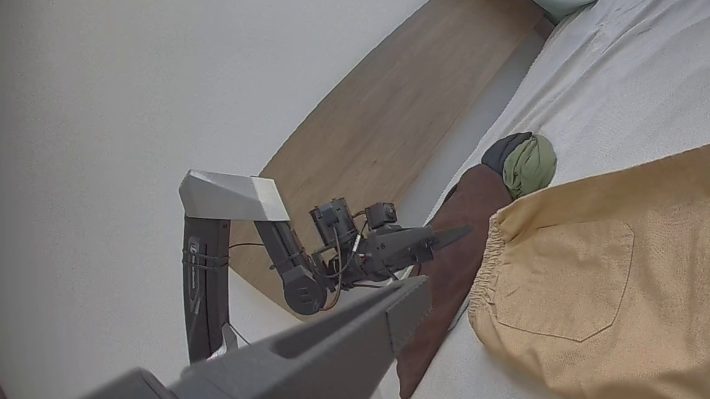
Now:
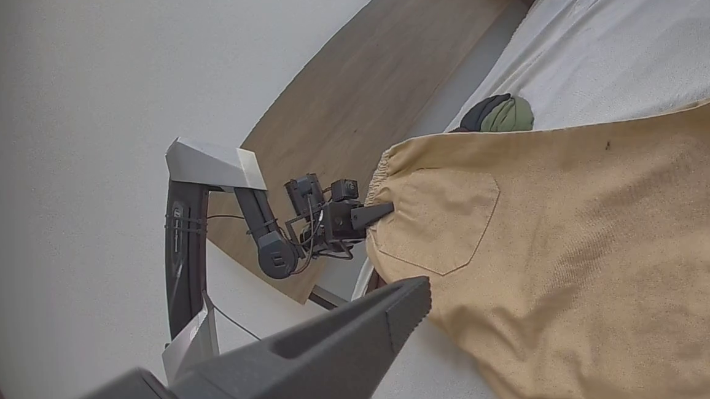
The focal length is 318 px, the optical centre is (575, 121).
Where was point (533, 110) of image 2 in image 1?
[556, 151]
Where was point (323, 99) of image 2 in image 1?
[344, 130]
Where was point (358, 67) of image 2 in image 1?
[379, 98]
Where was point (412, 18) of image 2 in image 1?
[431, 51]
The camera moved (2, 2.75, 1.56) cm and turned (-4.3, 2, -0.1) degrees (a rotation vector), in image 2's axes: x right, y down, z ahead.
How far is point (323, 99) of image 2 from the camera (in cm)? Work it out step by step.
In image 1: (344, 130)
Lens distortion: too large to triangulate
Depth by eye ≈ 80.6 cm
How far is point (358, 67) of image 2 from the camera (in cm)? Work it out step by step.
In image 1: (379, 98)
Lens distortion: too large to triangulate
Depth by eye ≈ 89.0 cm
